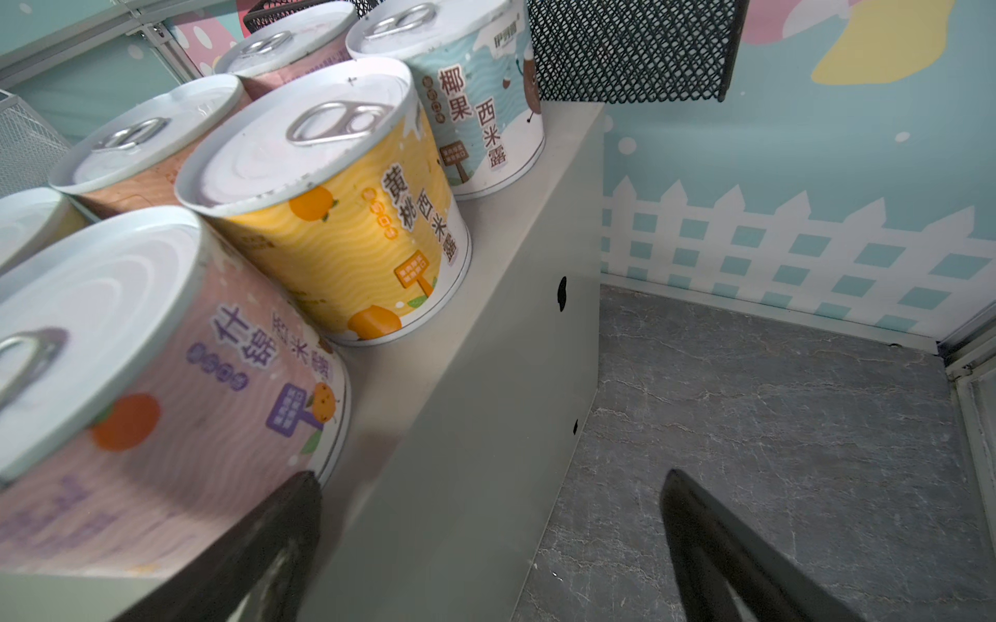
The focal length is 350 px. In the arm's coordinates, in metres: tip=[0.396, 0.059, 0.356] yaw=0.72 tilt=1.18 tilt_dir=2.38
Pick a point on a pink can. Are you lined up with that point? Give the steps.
Pink can: at (162, 387)
Spot straight below the gripper: (556, 580)
Gap right in the image ≈ -0.046 m
Gap up in the image ≈ 0.006 m
Image right, in the arm's axes = (cos(yaw), sin(yaw)) = (cos(0.72), sin(0.72)) = (0.752, 0.659)
Image up, in the arm's axes = (-sin(yaw), cos(yaw)) = (-0.659, 0.752)
Move = gap right × image right + gap up × image up = -0.046 × (0.752, 0.659) + 0.006 × (-0.659, 0.752) = (-0.039, -0.026) m
New position = tip + move = (0.396, 0.059) + (-0.039, -0.026) = (0.357, 0.033) m
Length of the move = √((-0.039)² + (-0.026)²) = 0.047 m
Lined up (within 0.02 m)? 0.047 ≥ 0.02, so no
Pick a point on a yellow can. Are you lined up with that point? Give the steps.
Yellow can: at (344, 226)
Spot straight below the gripper: (556, 580)
Gap right in the image ≈ -0.028 m
Gap up in the image ≈ 0.053 m
Image right, in the arm's axes = (cos(yaw), sin(yaw)) = (cos(0.72), sin(0.72)) = (0.752, 0.659)
Image up, in the arm's axes = (-sin(yaw), cos(yaw)) = (-0.659, 0.752)
Move = gap right × image right + gap up × image up = -0.028 × (0.752, 0.659) + 0.053 × (-0.659, 0.752) = (-0.056, 0.021) m
New position = tip + move = (0.396, 0.059) + (-0.056, 0.021) = (0.340, 0.080) m
Length of the move = √((-0.056)² + 0.021²) = 0.060 m
Lined up (within 0.02 m)? 0.060 ≥ 0.02, so no
